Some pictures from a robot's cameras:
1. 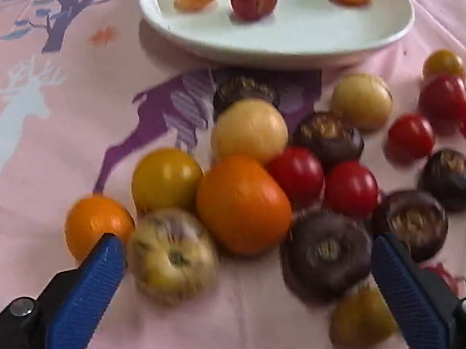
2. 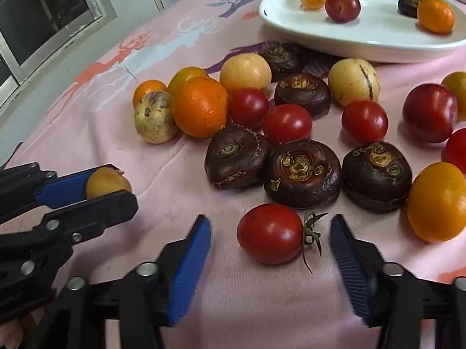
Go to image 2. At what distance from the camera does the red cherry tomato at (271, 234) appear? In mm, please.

107 mm.

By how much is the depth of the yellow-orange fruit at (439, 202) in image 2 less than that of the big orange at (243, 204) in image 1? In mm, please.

45 mm.

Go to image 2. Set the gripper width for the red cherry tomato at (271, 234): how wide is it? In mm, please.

30 mm.

